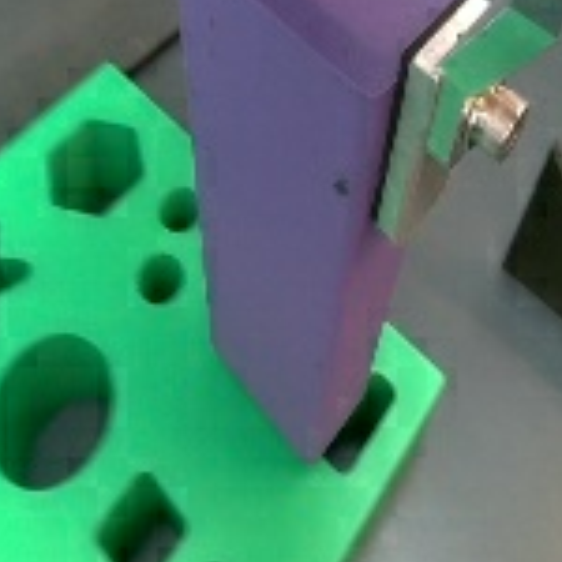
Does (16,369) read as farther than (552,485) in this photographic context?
No

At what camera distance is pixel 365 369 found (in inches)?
8.22

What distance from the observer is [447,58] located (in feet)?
0.335

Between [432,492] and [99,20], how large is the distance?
0.294 meters

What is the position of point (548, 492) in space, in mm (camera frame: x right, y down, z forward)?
(126, 74, 283)

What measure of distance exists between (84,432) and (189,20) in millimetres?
195

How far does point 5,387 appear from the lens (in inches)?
9.94

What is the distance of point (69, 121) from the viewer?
314 mm

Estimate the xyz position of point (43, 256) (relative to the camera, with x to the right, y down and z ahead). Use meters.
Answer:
(-0.113, -0.009, 0.275)

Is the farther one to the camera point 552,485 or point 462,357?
point 462,357

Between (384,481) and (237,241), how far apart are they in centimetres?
10.5

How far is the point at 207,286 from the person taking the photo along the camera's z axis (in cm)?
21.3

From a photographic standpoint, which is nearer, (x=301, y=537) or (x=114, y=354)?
(x=301, y=537)

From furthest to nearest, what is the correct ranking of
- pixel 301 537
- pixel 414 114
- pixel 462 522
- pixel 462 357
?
pixel 462 357, pixel 462 522, pixel 301 537, pixel 414 114

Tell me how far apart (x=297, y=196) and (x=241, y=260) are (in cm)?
4.6

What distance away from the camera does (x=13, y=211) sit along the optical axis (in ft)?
0.936

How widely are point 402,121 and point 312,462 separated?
0.143m

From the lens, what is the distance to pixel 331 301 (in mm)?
151

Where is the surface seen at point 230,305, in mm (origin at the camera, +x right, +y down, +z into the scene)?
(-18, 6, 206)

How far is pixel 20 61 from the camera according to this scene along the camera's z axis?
349 millimetres

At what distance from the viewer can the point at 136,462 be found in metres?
0.235

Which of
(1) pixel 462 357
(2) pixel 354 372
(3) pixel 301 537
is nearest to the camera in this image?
(2) pixel 354 372

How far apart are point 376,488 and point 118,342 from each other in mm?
118
